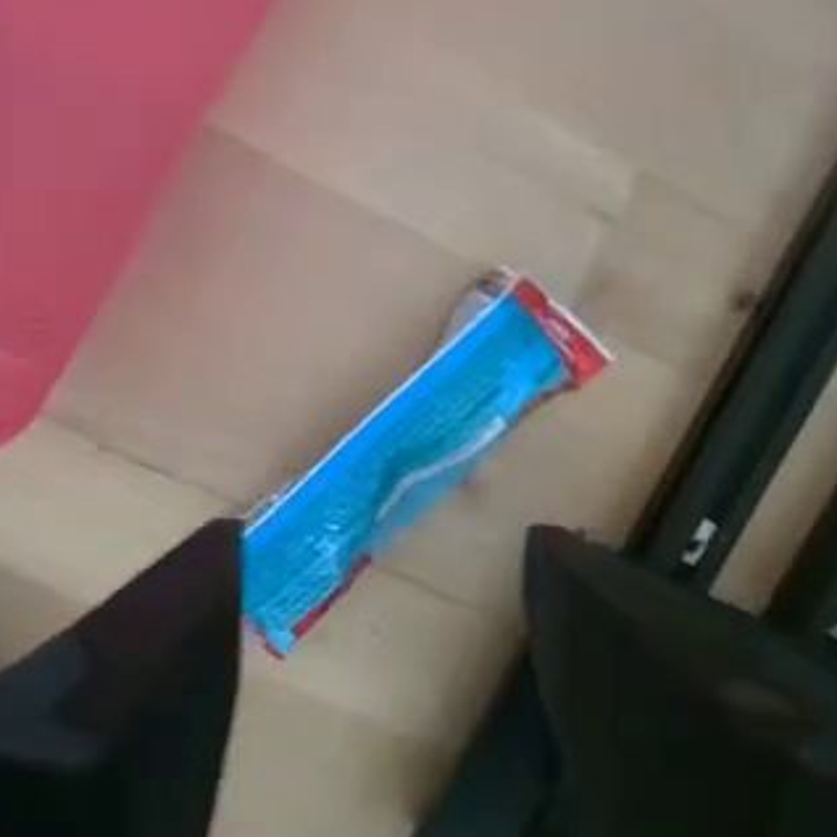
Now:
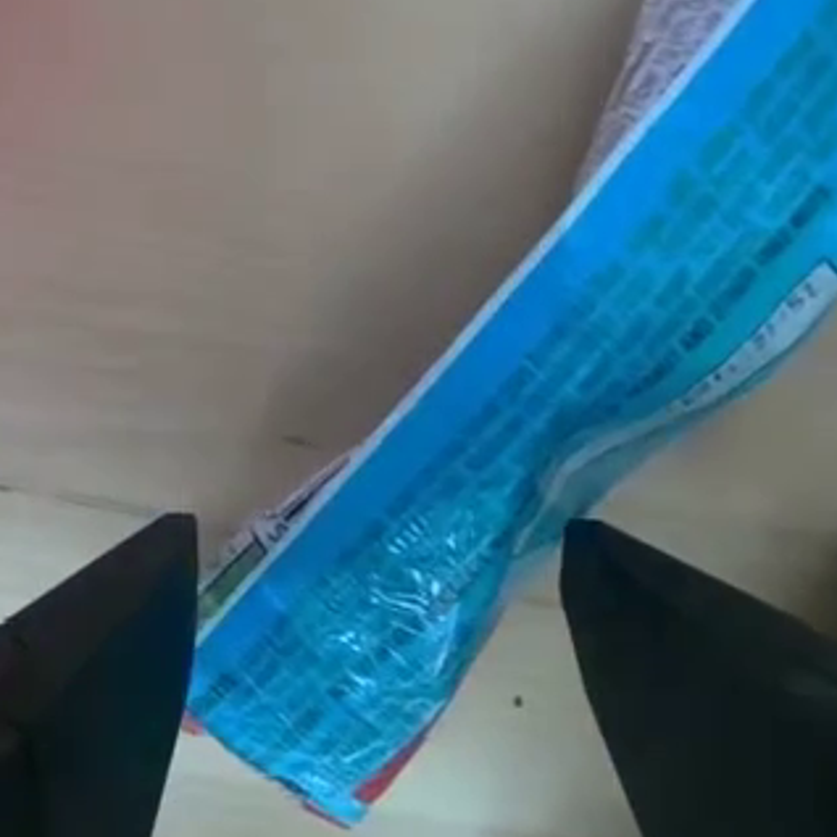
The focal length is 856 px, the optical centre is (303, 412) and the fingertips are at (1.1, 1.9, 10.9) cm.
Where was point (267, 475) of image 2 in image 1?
[274, 481]
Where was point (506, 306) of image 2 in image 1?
[378, 414]
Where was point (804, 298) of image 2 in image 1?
[493, 426]
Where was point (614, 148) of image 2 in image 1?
[425, 363]
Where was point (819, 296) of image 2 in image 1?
[498, 426]
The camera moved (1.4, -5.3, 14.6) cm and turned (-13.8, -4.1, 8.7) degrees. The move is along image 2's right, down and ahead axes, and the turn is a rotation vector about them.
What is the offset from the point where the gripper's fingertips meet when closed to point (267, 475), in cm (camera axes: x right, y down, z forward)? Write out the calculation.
Match in image 1: (274, 481)
Lens distortion: small
Corrected for the turn = (274, 481) rotated by (13.8, 4.1, -8.7) degrees = (330, 273)
Parallax in y = 273 - 475 = -202 px
Pixels from centre = 273 - 412 = -139 px
Depth = (focal length × move down - pixels from centre × move ahead) / parallax = (856 × (-5.3) - (-139) × 14.6) / (-202) = (-4536.8 - (-2029.4)) / (-202) = -2507.4 / (-202) = 12.4 cm
Right of the camera = (x - centre x) × depth / focal length = (267 - 303) × 12.4 / 856 = -0.5 cm
Down from the camera = (y - centre y) × depth / focal length = (475 - 412) × 12.4 / 856 = 0.9 cm
Offset = (right, down, depth) - fingertips = (-0.5, 0.9, 12.4) - (1.1, 1.9, 10.9) = (-1.6, -1.0, 1.5) cm
Would closing now pinch that exact spot? no
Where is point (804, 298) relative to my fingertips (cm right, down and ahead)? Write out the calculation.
Match in image 1: (493, 426)
Lens distortion: small
Corrected for the turn = (493, 426) rotated by (13.8, 4.1, -8.7) degrees = (549, 180)
Parallax in x = 549 - 804 = -255 px
Pixels from centre = 549 - 303 = 246 px
Depth = (focal length × move right - pixels from centre × move ahead) / parallax = (856 × 1.4 - 246 × 14.6) / (-255) = (1198.4 - 3591.6) / (-255) = -2393.2 / (-255) = 9.4 cm
Right of the camera = (x - centre x) × depth / focal length = (804 - 303) × 9.4 / 856 = 5.5 cm
Down from the camera = (y - centre y) × depth / focal length = (298 - 412) × 9.4 / 856 = -1.3 cm
Offset = (right, down, depth) - fingertips = (5.5, -1.3, 9.4) - (1.1, 1.9, 10.9) = (4.4, -3.2, -1.5) cm
Would closing now pinch that exact spot? no
